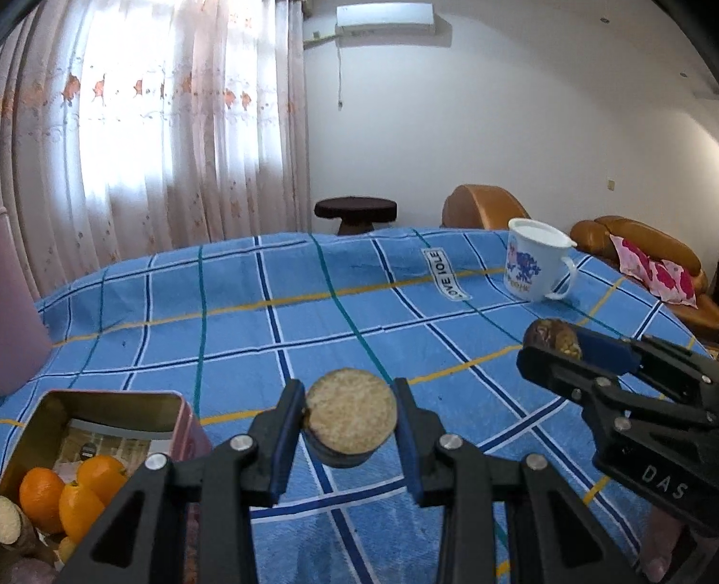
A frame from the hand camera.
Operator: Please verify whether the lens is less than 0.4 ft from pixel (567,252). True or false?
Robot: False
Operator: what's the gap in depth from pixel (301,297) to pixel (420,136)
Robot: Around 5.9 ft
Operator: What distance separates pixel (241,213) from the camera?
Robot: Around 5.2 ft
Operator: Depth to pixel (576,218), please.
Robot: Around 6.8 ft
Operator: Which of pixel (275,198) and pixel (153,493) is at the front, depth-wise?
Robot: Pixel (153,493)
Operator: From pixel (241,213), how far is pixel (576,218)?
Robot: Around 9.0 ft
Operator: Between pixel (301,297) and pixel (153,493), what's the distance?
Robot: Around 1.0 ft
